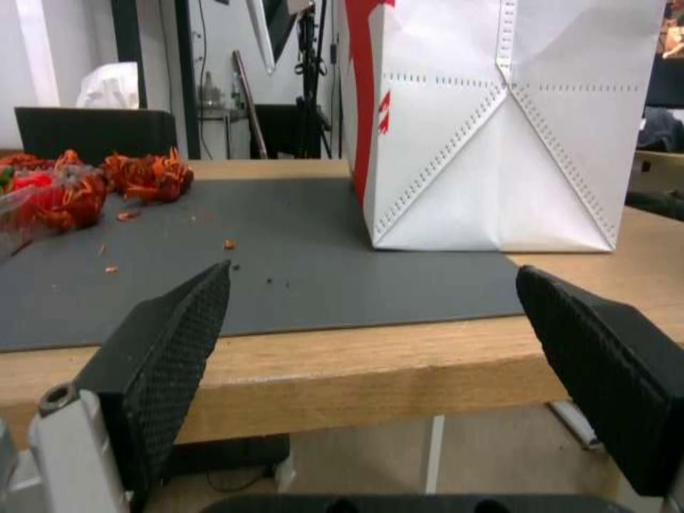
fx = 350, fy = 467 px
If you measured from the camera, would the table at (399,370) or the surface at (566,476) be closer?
Looks like the table at (399,370).
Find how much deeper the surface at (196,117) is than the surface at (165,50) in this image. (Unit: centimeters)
It's 23.3 centimetres deeper.
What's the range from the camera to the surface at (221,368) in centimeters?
Close to 14.1 centimetres.
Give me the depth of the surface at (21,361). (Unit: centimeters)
Close to 14.6 centimetres.
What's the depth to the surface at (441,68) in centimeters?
Maybe 23.1 centimetres.
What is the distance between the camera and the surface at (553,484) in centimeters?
The surface at (553,484) sits about 110.4 centimetres away.
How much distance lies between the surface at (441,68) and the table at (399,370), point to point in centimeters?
It's about 16.5 centimetres.
